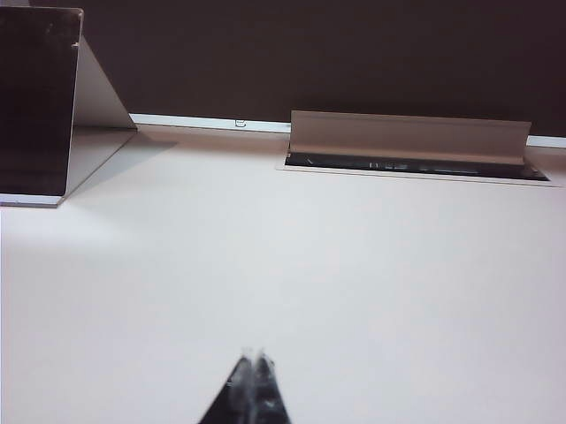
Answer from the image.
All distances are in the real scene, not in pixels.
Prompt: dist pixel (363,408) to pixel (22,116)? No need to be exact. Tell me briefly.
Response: Approximately 49cm.

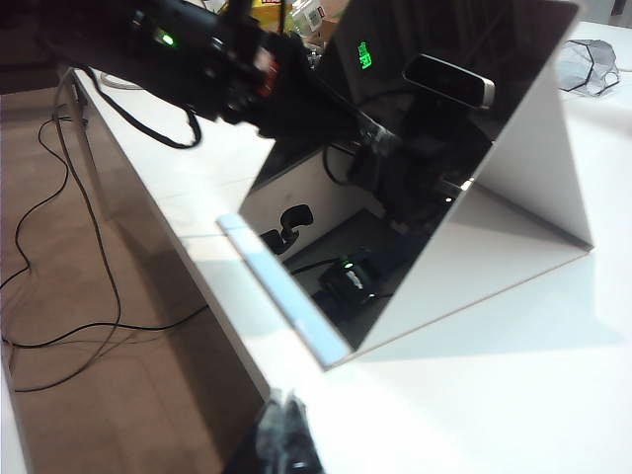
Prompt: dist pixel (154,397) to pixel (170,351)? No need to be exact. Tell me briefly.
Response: Approximately 15cm.

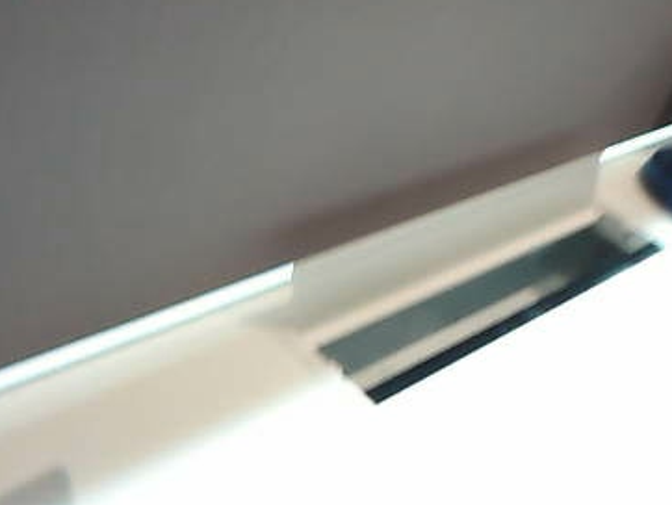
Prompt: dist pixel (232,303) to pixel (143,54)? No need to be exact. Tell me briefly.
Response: Approximately 23cm.

